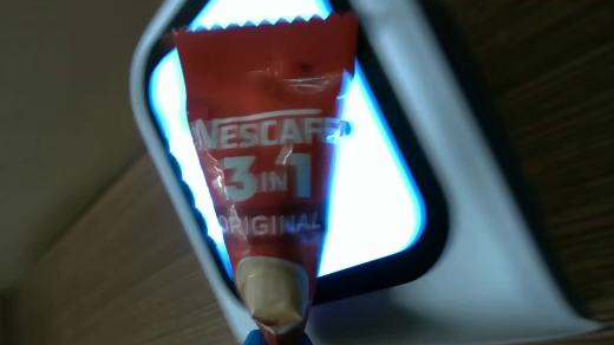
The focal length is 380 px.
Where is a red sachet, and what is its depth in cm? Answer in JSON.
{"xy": [266, 71], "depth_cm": 7.2}
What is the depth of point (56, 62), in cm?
21.4
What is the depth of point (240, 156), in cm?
7.6
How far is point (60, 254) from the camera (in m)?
0.469
